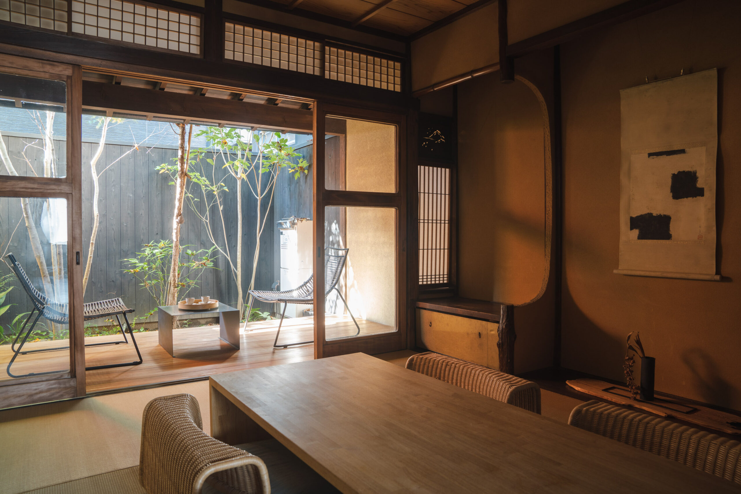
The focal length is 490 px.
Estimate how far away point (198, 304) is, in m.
4.715
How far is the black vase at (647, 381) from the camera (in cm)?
308.2
